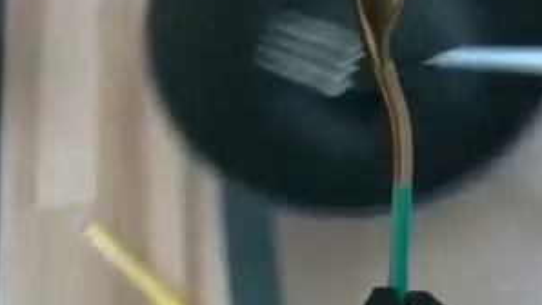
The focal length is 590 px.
> Tell me the distance from the viewpoint to the surface at (71, 37). (in cm)
32.1
> Does the surface at (531, 169) appear closer to the camera than the surface at (79, 220) in this picture? (yes/no)
Yes.
> the camera and the surface at (8, 11) more than 20 centimeters apart? (yes/no)
Yes.
> depth of the surface at (73, 211)
(in cm)
29.0
